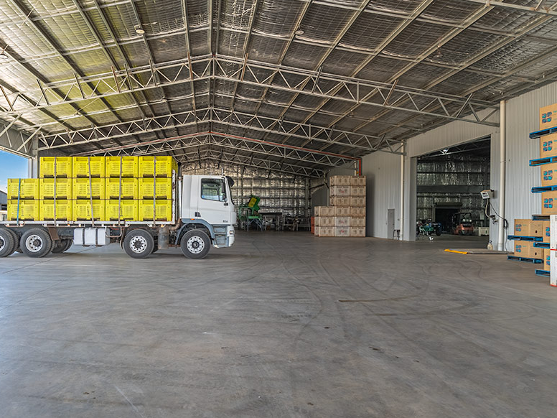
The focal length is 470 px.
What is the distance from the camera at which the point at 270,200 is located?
1938 inches

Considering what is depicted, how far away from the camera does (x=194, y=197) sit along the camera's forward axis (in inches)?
631

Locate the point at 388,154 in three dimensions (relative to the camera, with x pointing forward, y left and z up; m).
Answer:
(33.28, -6.99, 3.72)

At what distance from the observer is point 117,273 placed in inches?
459

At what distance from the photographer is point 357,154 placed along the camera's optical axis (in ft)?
122

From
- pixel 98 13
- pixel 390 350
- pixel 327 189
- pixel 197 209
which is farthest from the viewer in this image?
pixel 327 189

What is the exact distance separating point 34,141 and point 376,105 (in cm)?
1823

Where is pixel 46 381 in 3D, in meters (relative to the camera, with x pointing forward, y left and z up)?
(3.98, 2.08, -1.54)

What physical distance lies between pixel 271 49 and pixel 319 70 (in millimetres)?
2440

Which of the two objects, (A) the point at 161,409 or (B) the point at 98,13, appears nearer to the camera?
(A) the point at 161,409

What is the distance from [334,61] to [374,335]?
14.5m

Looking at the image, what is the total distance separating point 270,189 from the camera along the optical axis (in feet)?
161

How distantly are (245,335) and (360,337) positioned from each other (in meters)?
1.41

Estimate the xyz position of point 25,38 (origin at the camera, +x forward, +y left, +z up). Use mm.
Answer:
(13735, 8054, 5435)

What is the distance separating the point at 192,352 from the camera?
5122 millimetres

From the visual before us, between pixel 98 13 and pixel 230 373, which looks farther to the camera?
pixel 98 13

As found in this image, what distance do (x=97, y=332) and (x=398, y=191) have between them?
27997mm

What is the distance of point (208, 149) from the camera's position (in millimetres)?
41460

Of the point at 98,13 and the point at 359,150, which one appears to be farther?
the point at 359,150

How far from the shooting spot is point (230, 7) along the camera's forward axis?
1505cm

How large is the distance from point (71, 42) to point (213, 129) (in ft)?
59.6

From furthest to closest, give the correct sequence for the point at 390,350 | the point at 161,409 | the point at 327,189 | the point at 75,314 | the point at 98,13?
the point at 327,189, the point at 98,13, the point at 75,314, the point at 390,350, the point at 161,409

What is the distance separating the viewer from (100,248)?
796 inches
